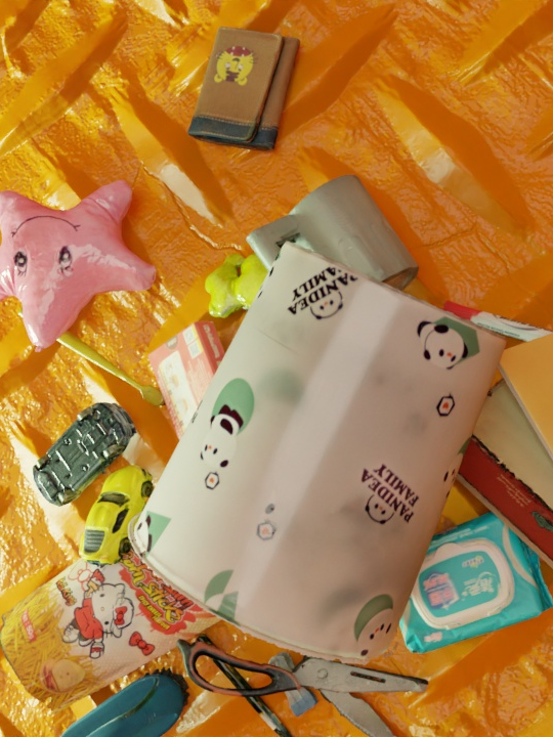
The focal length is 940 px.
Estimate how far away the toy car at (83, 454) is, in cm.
91.8
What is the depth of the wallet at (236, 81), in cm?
92.0
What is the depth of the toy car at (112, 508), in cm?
88.2
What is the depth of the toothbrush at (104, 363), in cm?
93.8
